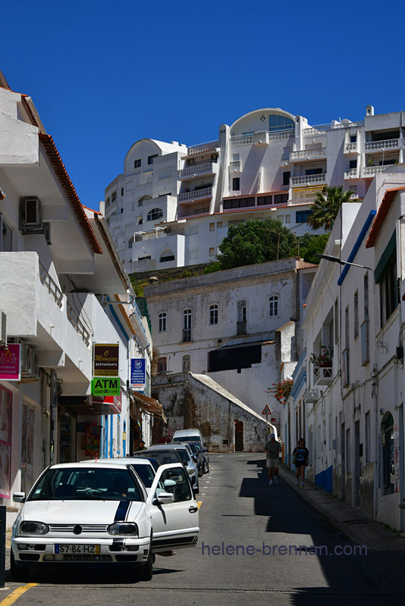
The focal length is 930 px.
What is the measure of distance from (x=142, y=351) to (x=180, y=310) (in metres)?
21.4

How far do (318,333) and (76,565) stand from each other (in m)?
25.3

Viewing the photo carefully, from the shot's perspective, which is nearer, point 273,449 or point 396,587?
point 396,587

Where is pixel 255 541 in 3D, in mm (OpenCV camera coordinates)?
(924, 4123, 16000)

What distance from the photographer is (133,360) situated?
43125mm

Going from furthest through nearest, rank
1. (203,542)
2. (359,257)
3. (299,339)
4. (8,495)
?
(299,339), (359,257), (8,495), (203,542)

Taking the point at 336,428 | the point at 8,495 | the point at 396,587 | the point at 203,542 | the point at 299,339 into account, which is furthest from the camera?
the point at 299,339

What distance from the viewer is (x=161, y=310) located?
2992 inches

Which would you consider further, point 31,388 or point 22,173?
point 31,388

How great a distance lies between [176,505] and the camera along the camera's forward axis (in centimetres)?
1321

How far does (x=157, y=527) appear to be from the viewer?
12539 mm

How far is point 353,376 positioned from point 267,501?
426 cm

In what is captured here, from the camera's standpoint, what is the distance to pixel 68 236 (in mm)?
21516

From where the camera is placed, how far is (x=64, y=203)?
19.0m

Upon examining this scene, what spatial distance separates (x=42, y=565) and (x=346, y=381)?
16.0 m

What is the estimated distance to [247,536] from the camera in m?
16.8

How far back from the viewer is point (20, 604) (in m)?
9.15

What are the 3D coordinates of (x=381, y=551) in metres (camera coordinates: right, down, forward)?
(2.87, 3.99, 14.87)

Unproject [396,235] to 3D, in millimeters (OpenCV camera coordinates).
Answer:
(3696, -1280, 17656)

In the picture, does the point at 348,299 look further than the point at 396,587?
Yes

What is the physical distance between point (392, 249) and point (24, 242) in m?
7.64

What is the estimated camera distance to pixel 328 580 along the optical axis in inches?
456

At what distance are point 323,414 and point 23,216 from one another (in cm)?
1759
